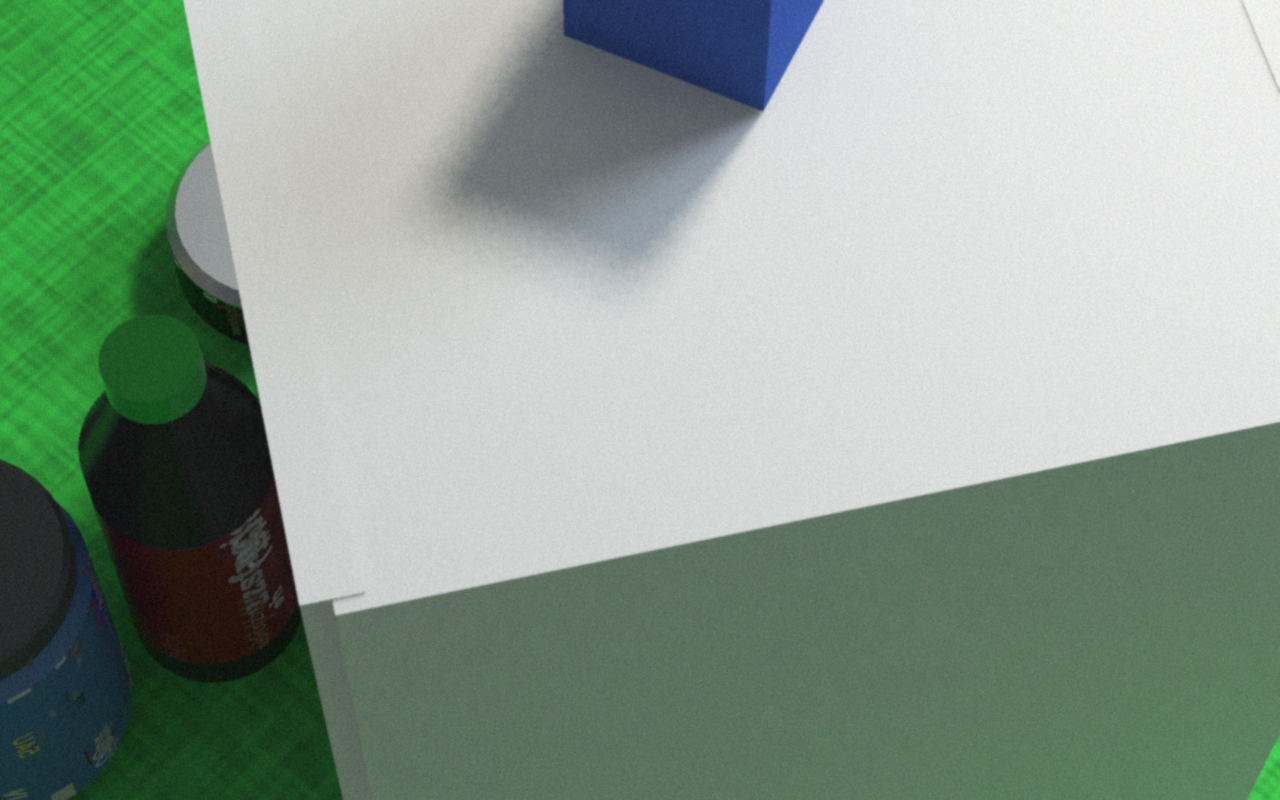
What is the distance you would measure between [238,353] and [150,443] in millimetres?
184

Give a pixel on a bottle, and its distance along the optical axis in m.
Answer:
(188,504), 0.876 m

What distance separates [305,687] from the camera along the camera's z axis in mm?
979

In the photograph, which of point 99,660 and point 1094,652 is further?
point 99,660

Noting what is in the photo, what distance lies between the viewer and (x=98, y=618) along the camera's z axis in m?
0.91

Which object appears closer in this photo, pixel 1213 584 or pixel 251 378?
pixel 1213 584

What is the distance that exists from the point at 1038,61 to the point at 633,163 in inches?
3.73

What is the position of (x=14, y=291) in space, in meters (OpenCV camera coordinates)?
(-0.228, -0.040, 1.056)

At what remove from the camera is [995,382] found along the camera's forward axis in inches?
23.87

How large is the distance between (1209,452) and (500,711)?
0.16 metres

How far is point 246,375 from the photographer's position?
1039 millimetres

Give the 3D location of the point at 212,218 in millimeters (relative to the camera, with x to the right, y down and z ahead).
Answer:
(-152, -65, 1030)

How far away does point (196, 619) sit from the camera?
0.94 m

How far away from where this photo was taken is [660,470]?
1.954 feet

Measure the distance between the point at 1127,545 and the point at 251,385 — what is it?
0.47 m

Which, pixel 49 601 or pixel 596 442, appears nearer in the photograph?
pixel 596 442

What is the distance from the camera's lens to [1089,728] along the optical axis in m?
0.73

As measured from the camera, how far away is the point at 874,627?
645mm
